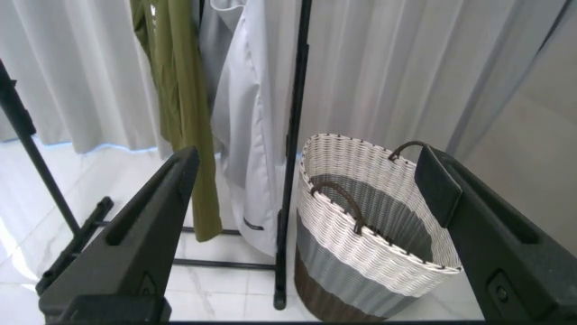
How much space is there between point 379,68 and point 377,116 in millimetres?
235

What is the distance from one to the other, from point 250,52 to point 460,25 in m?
1.156

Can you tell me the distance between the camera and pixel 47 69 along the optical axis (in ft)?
4.040

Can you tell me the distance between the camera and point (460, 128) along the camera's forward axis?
1.508 meters

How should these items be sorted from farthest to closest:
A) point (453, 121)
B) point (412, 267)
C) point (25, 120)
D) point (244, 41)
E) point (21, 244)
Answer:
point (453, 121) → point (21, 244) → point (25, 120) → point (412, 267) → point (244, 41)

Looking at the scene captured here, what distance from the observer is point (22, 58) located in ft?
4.054

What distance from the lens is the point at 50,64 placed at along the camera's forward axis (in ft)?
4.017

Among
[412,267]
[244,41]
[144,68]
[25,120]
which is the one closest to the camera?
[244,41]

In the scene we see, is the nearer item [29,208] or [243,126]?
[243,126]

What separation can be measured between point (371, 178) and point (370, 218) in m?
0.143

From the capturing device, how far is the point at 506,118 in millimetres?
1201

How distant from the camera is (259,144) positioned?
591mm

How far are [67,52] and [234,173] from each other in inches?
43.74

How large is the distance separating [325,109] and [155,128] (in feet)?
2.757

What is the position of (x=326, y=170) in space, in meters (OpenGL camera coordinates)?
(0.140, -0.028, -0.995)

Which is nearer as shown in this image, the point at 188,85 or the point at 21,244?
the point at 188,85

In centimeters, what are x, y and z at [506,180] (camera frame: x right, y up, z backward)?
(89.7, -7.4, -116.0)

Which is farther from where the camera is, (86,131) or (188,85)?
(86,131)

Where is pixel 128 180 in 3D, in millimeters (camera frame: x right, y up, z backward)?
(-711, -82, -1300)

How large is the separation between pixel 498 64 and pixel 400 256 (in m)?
1.214

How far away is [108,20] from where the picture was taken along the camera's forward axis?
3.755 ft

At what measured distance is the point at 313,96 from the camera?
4.530ft

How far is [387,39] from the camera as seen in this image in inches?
48.51
